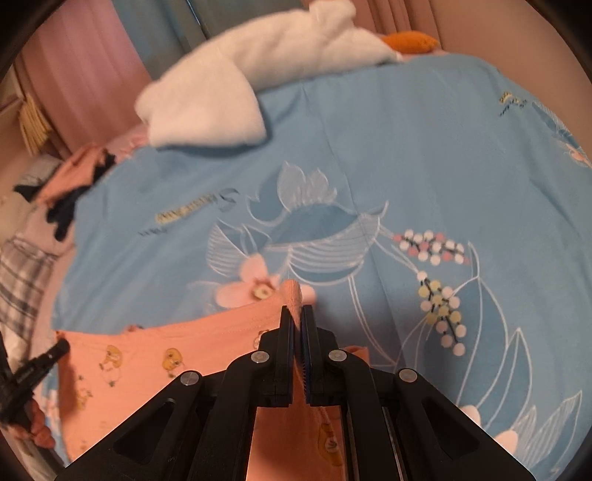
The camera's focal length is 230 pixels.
In this picture, how far from the camera is point (273, 77)? Round it. Reply in plain English. In this image, the depth of point (273, 77) is roughly 29 cm.
How far is point (383, 151) away from point (195, 242)? Round it. Reply in plain English. The actual distance between point (383, 151) and point (195, 242) is close to 23 cm.
Is the camera more than 10 cm away from point (195, 242)? Yes
camera to point (296, 79) distance pls
Round it. Reply in plain English. Measured from the camera, point (296, 79) is 31 cm away.
What's the distance from my viewpoint to point (238, 248)? Round it. Reply in plain English. Point (238, 248) is at a depth of 22 cm.
Point (293, 110) — depth? Round it. Reply in plain English. Point (293, 110) has a depth from the camera of 30 cm.
